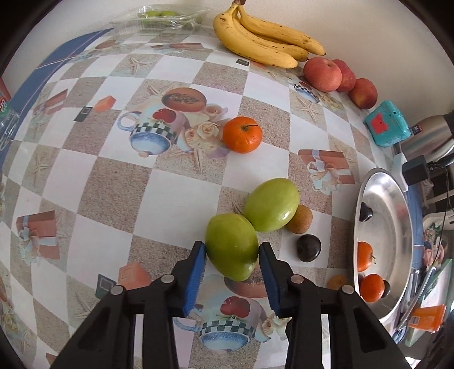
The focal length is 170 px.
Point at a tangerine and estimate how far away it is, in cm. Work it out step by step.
Location: (241, 135)
Endpoints: (223, 132), (262, 137)
Size in the image = sqrt((262 - 223)^2 + (137 - 132)^2) = 39 px
True size: about 3.5 cm
Depth = focal length * true size / size in the image = 170 * 3.5 / 39 = 15.3 cm
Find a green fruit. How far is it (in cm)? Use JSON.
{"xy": [230, 237], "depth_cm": 11.3}
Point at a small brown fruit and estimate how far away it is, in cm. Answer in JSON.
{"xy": [300, 223], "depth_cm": 14.3}
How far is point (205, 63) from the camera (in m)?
0.192
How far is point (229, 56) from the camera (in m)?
0.209
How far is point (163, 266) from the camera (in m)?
0.127
